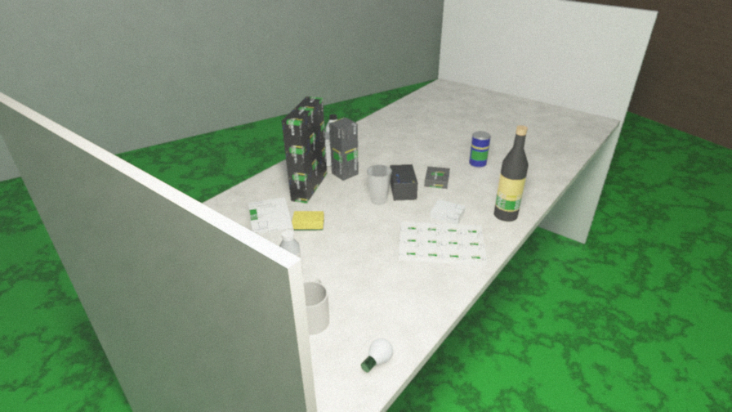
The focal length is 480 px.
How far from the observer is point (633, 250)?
8.005 feet

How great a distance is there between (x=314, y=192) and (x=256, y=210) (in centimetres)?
22.4

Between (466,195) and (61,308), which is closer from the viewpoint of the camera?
(466,195)

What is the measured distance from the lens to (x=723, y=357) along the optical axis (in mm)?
1891

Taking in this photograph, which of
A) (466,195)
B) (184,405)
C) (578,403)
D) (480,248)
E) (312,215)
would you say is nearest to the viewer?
(184,405)

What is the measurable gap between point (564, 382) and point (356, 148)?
3.842ft

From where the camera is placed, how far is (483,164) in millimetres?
1763

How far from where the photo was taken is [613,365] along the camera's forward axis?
1864 millimetres

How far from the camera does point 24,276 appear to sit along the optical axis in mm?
2316

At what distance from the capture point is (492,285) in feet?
7.340

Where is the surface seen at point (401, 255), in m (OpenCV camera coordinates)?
(0.099, 0.138, 1.339)

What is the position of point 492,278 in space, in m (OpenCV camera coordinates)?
(0.342, 0.196, 1.302)

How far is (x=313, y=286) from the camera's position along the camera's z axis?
1.150m

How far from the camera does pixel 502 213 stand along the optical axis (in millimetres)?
1483

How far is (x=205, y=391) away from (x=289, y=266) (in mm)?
591

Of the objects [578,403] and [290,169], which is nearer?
[290,169]

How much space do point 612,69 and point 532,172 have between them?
2.315ft
